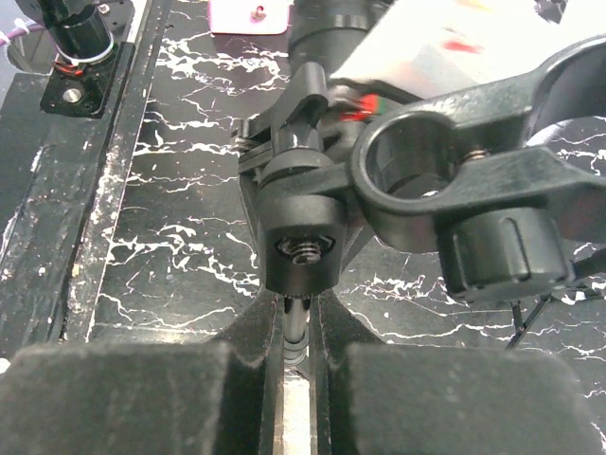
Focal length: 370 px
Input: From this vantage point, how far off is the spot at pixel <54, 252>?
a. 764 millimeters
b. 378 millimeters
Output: b. 378 millimeters
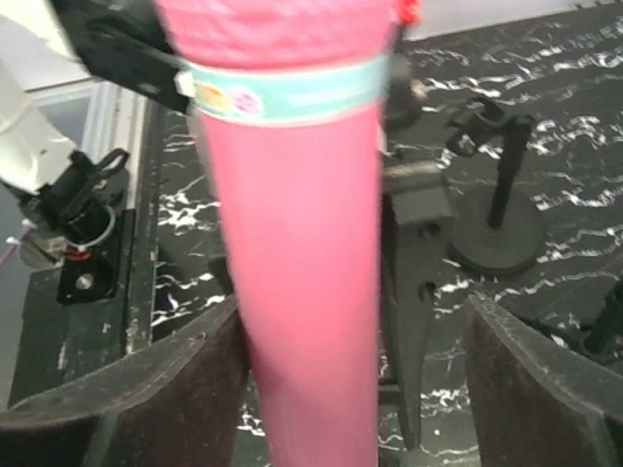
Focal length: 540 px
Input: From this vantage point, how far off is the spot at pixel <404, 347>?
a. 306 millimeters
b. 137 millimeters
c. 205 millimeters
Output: c. 205 millimeters
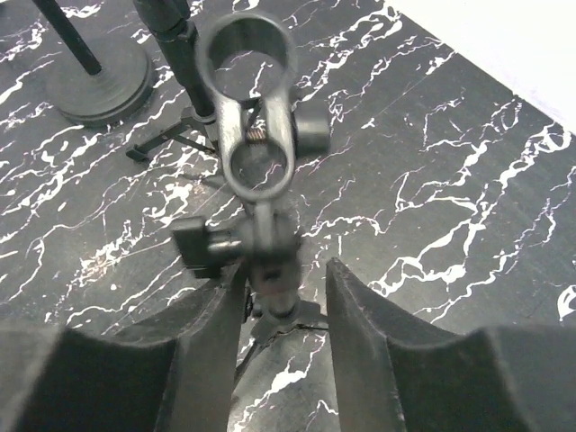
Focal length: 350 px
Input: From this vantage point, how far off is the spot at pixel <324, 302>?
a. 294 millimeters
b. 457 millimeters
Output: a. 294 millimeters
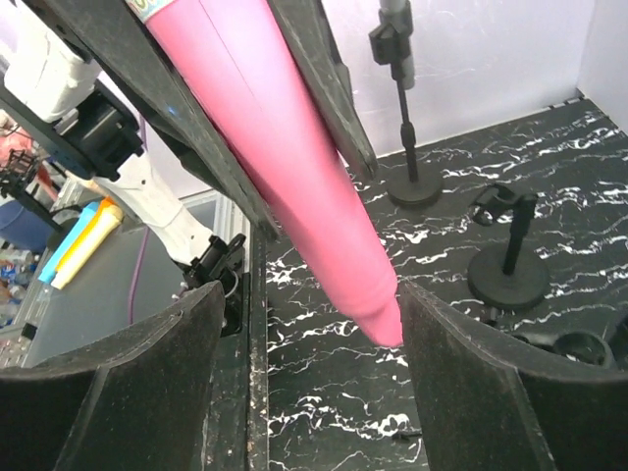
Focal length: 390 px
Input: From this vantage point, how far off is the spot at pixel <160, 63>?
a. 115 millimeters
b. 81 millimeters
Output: a. 115 millimeters
